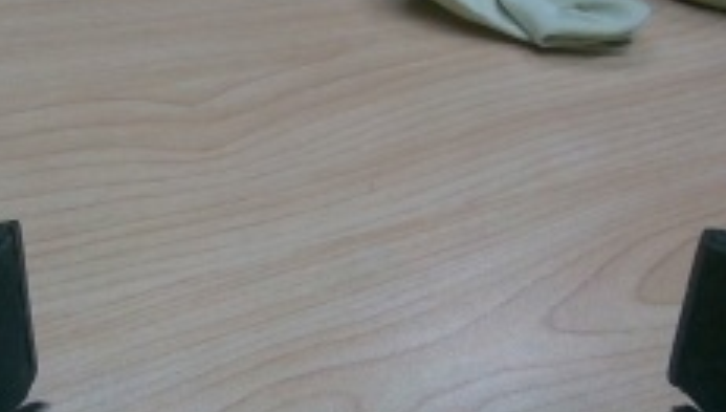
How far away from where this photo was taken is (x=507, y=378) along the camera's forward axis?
155 mm

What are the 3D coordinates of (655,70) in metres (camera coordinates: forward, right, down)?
(0.277, 0.111, -0.052)

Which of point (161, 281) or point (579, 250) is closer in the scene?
point (161, 281)

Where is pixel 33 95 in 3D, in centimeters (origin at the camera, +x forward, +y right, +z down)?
(21.2, -10.7, -3.6)

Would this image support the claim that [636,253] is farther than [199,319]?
Yes

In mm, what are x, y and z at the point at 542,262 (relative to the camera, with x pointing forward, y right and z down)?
(186, 47, 15)

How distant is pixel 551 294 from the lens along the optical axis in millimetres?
177

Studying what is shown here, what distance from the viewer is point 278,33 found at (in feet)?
0.863

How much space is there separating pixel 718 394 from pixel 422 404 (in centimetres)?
7.0

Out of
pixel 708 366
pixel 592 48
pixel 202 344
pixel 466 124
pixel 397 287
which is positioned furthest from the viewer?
pixel 592 48

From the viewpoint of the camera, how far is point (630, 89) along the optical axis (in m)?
0.263

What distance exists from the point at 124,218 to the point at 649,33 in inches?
9.25

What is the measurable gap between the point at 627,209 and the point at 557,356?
0.212 ft

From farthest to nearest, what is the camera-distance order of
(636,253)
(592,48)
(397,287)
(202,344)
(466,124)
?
(592,48), (466,124), (636,253), (397,287), (202,344)

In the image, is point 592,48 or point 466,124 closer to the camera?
point 466,124

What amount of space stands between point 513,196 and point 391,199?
0.037m

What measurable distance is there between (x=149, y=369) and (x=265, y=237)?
0.049 metres

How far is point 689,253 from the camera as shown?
7.75 inches

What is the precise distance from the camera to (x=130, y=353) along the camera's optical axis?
5.70 inches

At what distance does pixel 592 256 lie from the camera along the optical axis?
19.0 cm

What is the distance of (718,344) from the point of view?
88mm

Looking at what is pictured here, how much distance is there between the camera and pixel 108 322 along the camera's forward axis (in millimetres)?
150

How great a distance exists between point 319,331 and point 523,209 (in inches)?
3.00
